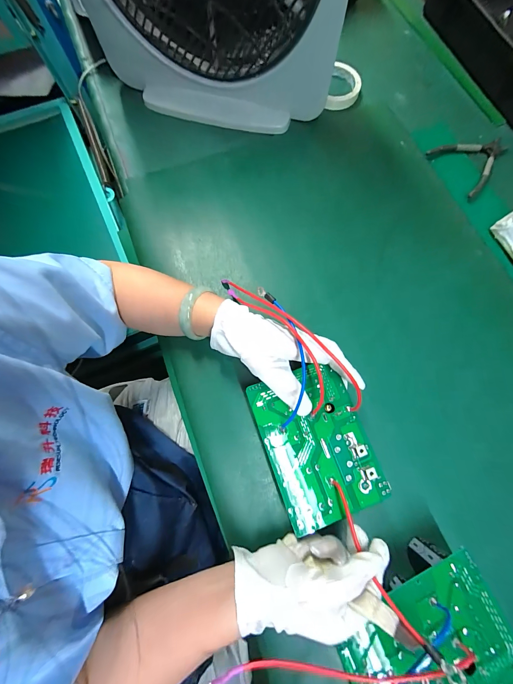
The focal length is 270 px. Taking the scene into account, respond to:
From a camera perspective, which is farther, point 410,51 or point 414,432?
point 410,51

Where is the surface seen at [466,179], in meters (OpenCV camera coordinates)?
(0.352, -0.272, 0.443)

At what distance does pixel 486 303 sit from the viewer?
39.9cm

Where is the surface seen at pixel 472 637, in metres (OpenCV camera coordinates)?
(0.204, 0.278, 0.251)

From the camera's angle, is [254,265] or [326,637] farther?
[254,265]

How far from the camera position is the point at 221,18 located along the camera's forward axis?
36.9 centimetres

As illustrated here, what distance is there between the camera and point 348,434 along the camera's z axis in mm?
300

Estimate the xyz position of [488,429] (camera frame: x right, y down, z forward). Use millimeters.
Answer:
(300, 112, 342)

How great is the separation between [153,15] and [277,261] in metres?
0.401

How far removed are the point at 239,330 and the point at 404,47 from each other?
709 mm

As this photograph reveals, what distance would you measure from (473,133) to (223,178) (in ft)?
1.495

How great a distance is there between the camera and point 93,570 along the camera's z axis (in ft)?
0.873

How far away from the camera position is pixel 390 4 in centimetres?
55.7

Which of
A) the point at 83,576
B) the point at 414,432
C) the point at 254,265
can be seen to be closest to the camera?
the point at 83,576

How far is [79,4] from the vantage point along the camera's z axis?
0.423 meters

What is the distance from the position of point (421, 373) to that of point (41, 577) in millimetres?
457

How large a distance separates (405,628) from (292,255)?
0.449m

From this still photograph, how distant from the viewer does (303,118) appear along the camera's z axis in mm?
467

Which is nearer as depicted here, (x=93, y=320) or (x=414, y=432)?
(x=93, y=320)

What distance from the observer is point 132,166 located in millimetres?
459

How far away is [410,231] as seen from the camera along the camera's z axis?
0.426 metres

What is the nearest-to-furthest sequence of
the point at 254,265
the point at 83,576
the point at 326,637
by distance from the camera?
the point at 326,637, the point at 83,576, the point at 254,265

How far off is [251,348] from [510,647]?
0.373 m
